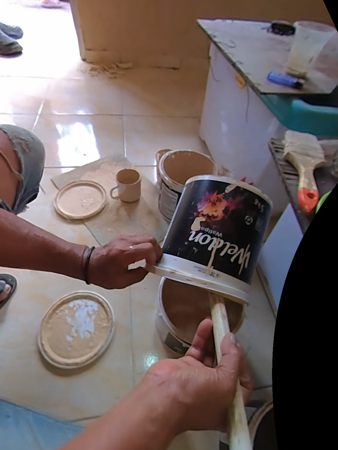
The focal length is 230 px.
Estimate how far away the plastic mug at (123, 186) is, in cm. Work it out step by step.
Edge pixels: (126, 168), (126, 202)
Actual span across the view ≈ 12.3 cm
Span in the image = 202 − 168 = 34 px
Depth = focal length × actual span / span in the image = 230 × 12.3 / 34 = 83.2 cm
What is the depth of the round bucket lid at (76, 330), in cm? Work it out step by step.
Edge pixels: (77, 291), (77, 369)
Actual span across the view ≈ 19.8 cm
Span in the image = 369 − 291 = 78 px
Depth = focal length × actual span / span in the image = 230 × 19.8 / 78 = 58.4 cm
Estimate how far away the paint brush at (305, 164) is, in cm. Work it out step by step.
Edge pixels: (287, 130), (312, 211)
Actual span across the view ≈ 13.9 cm
Span in the image = √((312 − 287)² + (211 − 130)²) = 85 px
Depth = focal length × actual span / span in the image = 230 × 13.9 / 85 = 37.6 cm
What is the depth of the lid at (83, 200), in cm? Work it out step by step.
Edge pixels: (53, 200), (106, 200)
Actual span across the view ≈ 19.2 cm
Span in the image = 106 − 53 = 53 px
Depth = focal length × actual span / span in the image = 230 × 19.2 / 53 = 83.3 cm
